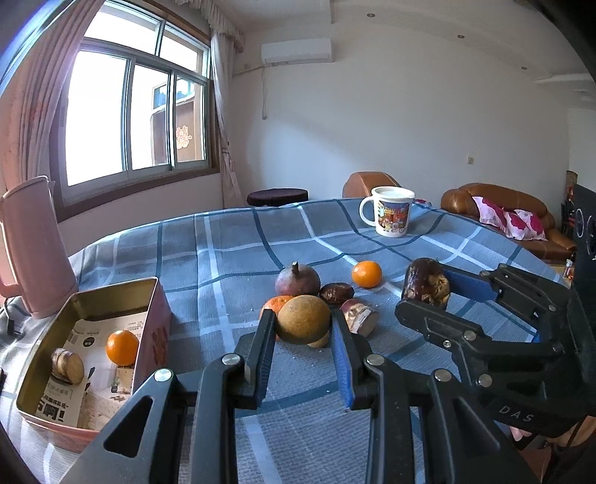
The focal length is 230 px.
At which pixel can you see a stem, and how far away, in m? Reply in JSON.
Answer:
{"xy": [295, 267], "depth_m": 0.238}

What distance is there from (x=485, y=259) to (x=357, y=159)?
91.97 inches

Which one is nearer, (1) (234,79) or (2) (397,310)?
(2) (397,310)

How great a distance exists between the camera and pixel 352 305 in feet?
0.68

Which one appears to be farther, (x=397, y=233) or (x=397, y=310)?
(x=397, y=233)

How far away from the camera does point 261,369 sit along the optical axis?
7.7 cm

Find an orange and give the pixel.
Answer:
[278, 302]

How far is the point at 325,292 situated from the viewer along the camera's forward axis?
0.25m

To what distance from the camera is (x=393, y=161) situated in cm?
229.2

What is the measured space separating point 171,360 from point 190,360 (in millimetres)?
20

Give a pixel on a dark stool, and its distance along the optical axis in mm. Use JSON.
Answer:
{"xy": [278, 196], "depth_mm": 2131}

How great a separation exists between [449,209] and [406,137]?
3.077 ft

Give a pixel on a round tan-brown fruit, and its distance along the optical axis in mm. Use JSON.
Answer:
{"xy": [304, 323], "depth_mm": 106}

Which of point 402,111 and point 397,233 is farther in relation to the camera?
point 402,111

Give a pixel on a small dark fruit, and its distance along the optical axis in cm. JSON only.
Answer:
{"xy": [337, 293], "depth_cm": 24.6}

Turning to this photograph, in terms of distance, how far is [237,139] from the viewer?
2.42 m

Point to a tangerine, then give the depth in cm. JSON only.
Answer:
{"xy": [367, 274], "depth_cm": 28.6}

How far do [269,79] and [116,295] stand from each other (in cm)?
280.7

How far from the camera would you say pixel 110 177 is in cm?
96.2

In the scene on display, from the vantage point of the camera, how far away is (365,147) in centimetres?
228.2

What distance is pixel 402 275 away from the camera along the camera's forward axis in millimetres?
317

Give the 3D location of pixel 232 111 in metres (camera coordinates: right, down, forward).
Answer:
(-0.817, -1.754, 2.267)

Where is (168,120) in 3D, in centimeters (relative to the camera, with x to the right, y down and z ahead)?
(-110.0, -113.7, 142.4)
